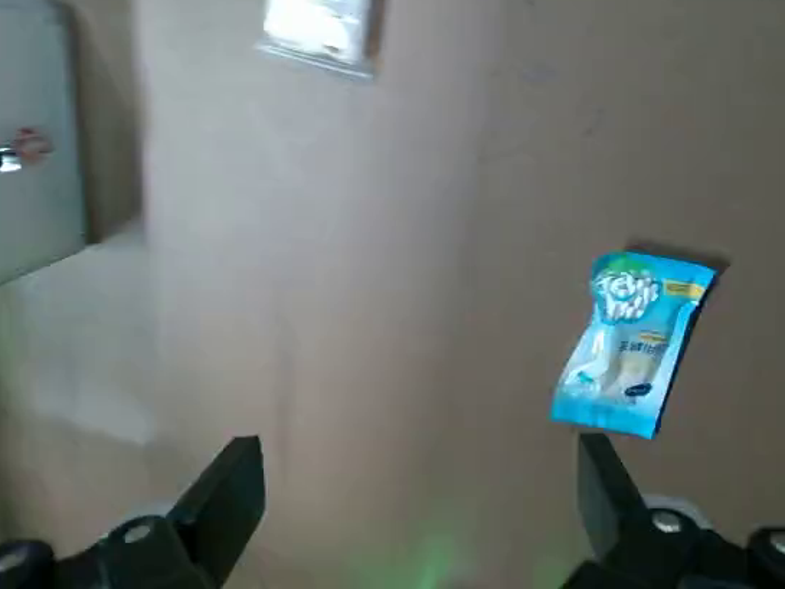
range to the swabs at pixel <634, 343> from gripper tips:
34 cm
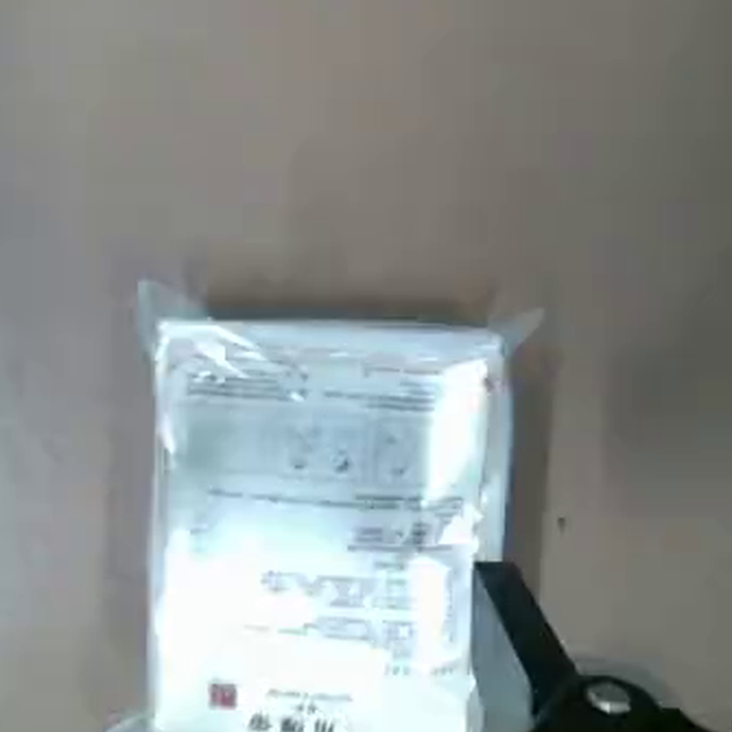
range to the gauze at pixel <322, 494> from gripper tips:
3 cm
